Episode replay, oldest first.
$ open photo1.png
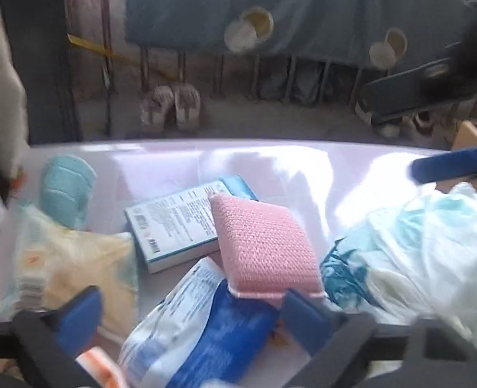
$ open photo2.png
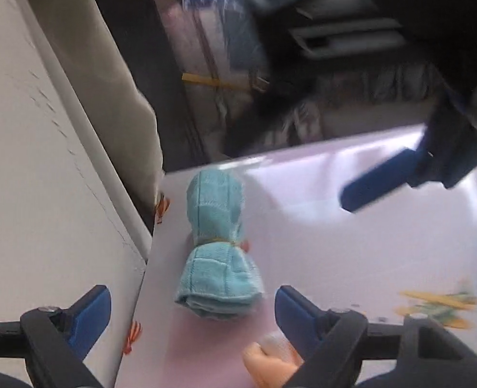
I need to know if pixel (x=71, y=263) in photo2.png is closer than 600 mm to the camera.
yep
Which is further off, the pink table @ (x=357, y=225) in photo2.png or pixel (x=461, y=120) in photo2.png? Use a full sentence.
Of the pink table @ (x=357, y=225) in photo2.png and pixel (x=461, y=120) in photo2.png, the one with the larger depth is the pink table @ (x=357, y=225) in photo2.png.
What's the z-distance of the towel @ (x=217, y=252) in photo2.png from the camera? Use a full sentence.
Along the camera's viewing axis, the towel @ (x=217, y=252) in photo2.png is 312 mm out.
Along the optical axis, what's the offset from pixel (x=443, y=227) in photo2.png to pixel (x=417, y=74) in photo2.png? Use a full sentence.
Relative to pixel (x=443, y=227) in photo2.png, pixel (x=417, y=74) in photo2.png is further back by 983 mm.
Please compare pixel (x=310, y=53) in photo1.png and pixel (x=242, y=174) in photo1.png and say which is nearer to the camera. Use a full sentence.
Comparing pixel (x=310, y=53) in photo1.png with pixel (x=242, y=174) in photo1.png, the nearer to the camera is pixel (x=242, y=174) in photo1.png.
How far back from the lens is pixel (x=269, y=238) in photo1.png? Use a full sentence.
The picture puts pixel (x=269, y=238) in photo1.png at a depth of 288 mm.
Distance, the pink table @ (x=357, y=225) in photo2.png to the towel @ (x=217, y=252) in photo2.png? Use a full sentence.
The actual distance between the pink table @ (x=357, y=225) in photo2.png and the towel @ (x=217, y=252) in photo2.png is close to 144 mm.
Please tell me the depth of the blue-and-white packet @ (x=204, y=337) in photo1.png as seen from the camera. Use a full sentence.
Measured from the camera, the blue-and-white packet @ (x=204, y=337) in photo1.png is 235 mm away.
